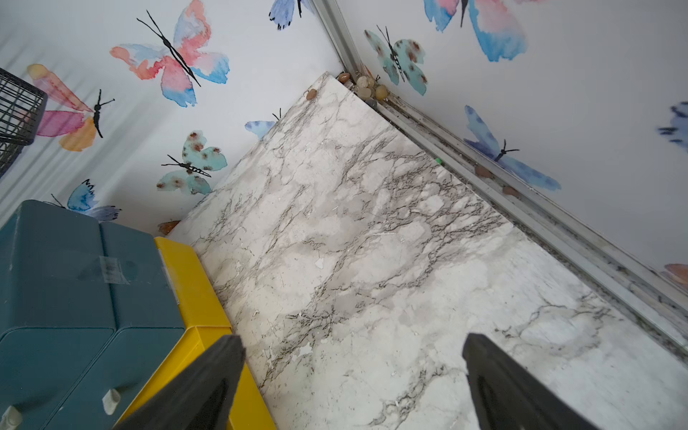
When the spot at (595, 246) and the spot at (165, 55) are compared by camera distance, the farther is the spot at (165, 55).
Measured from the camera, the spot at (519, 225) is 28.5 centimeters away.
From the lens, the spot at (394, 364) is about 26.9 centimeters away.
In the depth comparison of the spot at (366, 119) and the spot at (438, 25), the closer one is the spot at (438, 25).
